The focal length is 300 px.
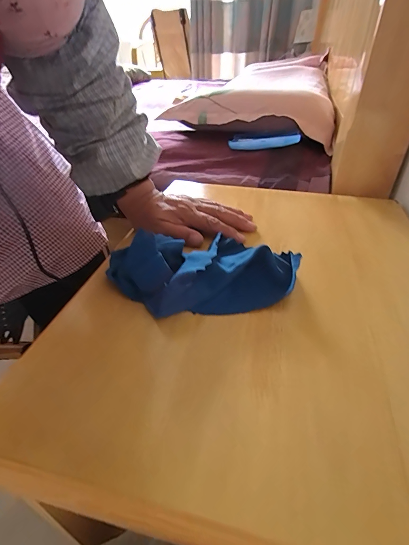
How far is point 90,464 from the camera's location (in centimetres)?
18.6

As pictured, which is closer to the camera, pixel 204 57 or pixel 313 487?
pixel 313 487

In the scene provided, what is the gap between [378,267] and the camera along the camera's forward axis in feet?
1.152

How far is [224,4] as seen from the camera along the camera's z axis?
209.0cm

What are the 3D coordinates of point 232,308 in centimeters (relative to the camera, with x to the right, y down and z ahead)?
(2.6, 3.4, 28.9)

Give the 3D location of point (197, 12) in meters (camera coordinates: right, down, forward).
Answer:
(-0.046, -1.824, 2.137)

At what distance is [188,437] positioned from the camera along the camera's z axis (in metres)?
0.201

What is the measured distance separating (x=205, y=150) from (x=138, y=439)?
61.3 cm

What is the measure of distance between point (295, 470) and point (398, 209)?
422 mm

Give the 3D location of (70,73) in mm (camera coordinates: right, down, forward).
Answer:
(-131, -195, 298)

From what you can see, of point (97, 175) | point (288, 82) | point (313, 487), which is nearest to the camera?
point (313, 487)

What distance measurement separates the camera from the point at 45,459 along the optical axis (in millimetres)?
188

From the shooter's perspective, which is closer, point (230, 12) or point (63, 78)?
point (63, 78)

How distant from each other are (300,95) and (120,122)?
56.0 centimetres

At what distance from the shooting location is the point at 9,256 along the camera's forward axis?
0.445m

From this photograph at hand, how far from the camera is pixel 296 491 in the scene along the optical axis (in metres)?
0.179

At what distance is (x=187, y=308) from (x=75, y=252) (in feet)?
0.937

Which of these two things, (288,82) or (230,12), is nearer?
(288,82)

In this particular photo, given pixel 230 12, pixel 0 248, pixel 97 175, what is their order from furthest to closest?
pixel 230 12 > pixel 0 248 > pixel 97 175

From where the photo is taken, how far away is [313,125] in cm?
70.4

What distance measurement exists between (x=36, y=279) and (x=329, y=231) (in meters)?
0.445

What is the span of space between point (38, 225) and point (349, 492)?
1.538 ft

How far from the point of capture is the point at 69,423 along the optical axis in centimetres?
20.7
